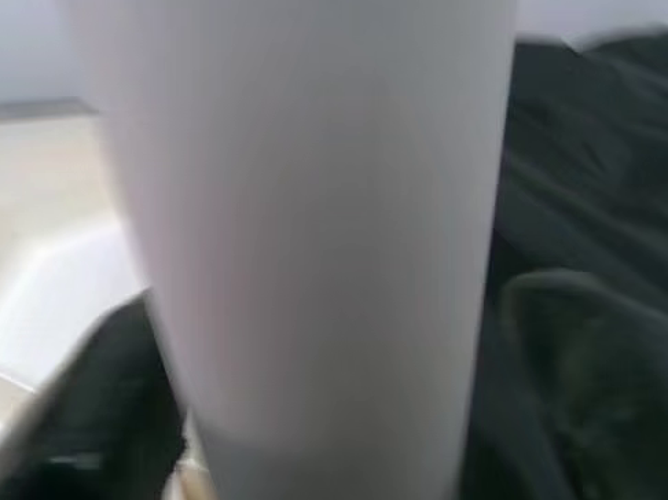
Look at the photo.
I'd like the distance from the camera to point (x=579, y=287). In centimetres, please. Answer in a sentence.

The photo places point (x=579, y=287) at a depth of 8.2 cm.

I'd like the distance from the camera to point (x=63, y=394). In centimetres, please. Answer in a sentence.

The photo places point (x=63, y=394) at a depth of 6.3 cm.

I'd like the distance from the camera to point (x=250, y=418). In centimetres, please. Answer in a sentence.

The photo places point (x=250, y=418) at a depth of 6.0 cm.

